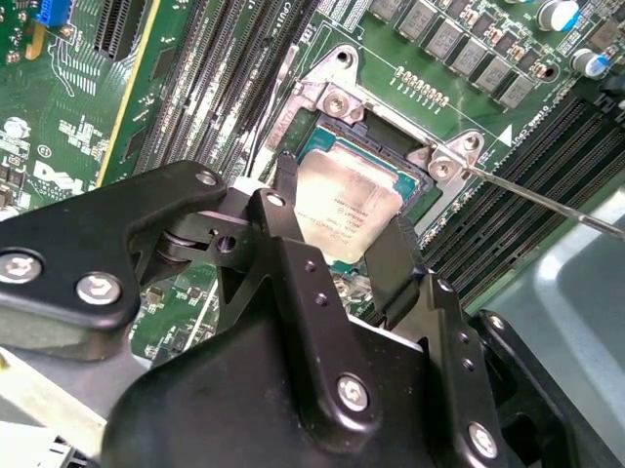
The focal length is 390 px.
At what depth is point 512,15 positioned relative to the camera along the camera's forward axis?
0.119 m

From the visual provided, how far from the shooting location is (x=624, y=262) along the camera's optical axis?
0.143m

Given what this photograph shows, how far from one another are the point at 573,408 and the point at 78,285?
0.110 m

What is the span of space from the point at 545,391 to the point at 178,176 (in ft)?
0.344

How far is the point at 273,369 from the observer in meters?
0.066

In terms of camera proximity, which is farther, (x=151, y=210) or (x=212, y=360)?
(x=151, y=210)

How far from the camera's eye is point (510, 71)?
12.6 cm

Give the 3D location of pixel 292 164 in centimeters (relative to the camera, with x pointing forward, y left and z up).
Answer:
(13.8, 0.6, 2.4)

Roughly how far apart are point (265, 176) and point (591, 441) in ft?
0.407

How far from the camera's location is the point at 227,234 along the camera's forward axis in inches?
4.03

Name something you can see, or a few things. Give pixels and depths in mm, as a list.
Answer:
- CPU socket [376, 130]: 140 mm
- thin retention lever [546, 201]: 109 mm

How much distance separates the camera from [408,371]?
0.082 meters

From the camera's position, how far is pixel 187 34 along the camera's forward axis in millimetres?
124

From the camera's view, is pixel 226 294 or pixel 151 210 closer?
pixel 151 210

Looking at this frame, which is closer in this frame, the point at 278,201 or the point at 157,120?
the point at 278,201

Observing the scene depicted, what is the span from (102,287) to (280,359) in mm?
32

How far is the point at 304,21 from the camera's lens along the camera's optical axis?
12.2 centimetres

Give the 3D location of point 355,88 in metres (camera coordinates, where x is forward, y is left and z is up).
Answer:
(0.132, -0.015, 0.049)
